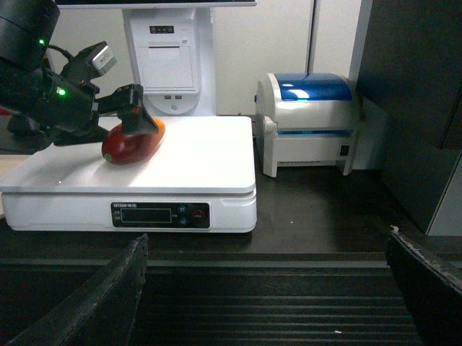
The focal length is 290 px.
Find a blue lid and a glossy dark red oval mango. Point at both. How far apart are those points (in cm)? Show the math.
Blue lid: pixel (330, 86), depth ≈ 50.9 cm
Glossy dark red oval mango: pixel (120, 149), depth ≈ 38.8 cm
Difference in the image plane ≈ 34.1 cm
Depth difference = 50.9 − 38.8 = 12.1 cm
Straight-line distance = √(difference in the image plane² + depth difference²) = √(34.1² + 12.1²) = 36.2 cm
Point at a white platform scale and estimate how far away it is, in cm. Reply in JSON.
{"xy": [65, 189], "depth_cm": 37.7}
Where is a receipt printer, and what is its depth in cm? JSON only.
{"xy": [307, 112], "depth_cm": 50.1}
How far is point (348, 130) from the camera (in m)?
0.526
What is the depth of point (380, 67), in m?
0.441
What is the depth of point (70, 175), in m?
0.401
